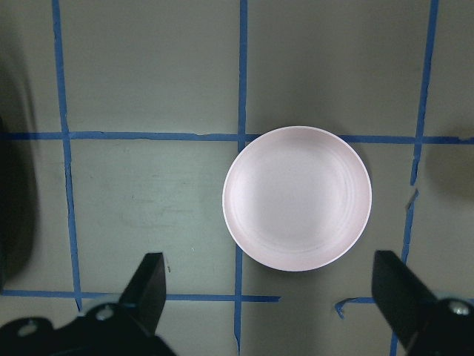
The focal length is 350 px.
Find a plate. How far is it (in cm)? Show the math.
Location: (297, 193)
Edge pixels: (244, 251), (349, 146)
Apparent size = sqrt((349 - 244)^2 + (251 - 146)^2) = 148 px
Real size ≈ 19.6 cm
Distance = focal length * real size / apparent size = 350 * 19.6 / 148 = 46.4 cm
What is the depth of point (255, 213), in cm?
48.5
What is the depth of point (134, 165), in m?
0.479
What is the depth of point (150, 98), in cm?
46.1
